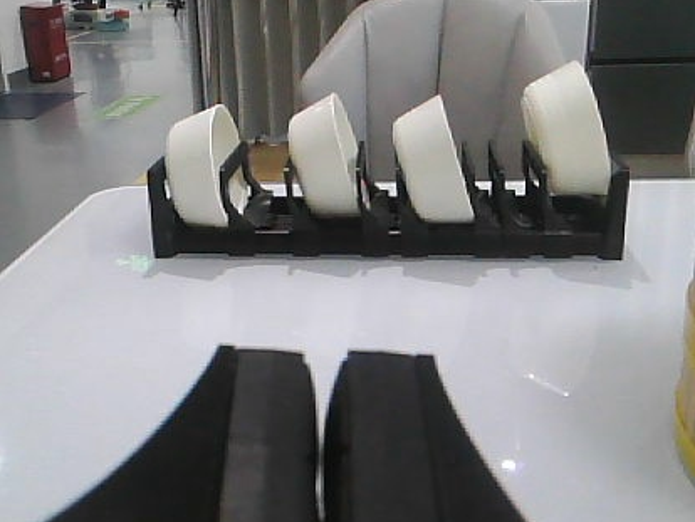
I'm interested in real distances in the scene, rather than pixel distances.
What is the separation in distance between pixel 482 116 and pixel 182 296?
990 millimetres

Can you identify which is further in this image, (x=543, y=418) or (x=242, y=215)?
(x=242, y=215)

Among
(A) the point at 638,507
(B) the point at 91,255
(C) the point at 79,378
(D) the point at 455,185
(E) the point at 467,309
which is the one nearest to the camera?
(A) the point at 638,507

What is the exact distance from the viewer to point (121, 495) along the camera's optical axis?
3.15 inches

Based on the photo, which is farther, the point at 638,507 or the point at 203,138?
the point at 203,138

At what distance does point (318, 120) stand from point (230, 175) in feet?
0.321

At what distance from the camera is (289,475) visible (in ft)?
0.291

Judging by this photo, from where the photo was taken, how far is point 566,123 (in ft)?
2.198

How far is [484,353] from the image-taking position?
554mm

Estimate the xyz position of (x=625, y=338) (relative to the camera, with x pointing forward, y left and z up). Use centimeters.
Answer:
(57.0, -18.8, -5.2)

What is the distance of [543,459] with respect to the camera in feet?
1.462

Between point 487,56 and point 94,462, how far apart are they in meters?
1.230

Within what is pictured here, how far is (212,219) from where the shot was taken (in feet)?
2.341

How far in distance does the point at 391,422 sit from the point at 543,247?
622 millimetres

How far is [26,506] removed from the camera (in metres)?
0.414

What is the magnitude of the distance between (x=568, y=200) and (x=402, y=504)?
66.7 centimetres

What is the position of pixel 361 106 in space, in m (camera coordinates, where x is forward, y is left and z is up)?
(1.549, -0.027, 0.293)

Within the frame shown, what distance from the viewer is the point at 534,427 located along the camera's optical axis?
0.474m

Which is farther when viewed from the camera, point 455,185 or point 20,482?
point 455,185

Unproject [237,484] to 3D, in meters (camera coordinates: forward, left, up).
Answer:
(0.086, 0.011, -0.023)

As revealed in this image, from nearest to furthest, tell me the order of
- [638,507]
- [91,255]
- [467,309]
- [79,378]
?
[638,507] < [79,378] < [467,309] < [91,255]

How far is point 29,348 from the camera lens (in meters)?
0.572

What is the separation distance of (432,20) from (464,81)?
0.134 metres
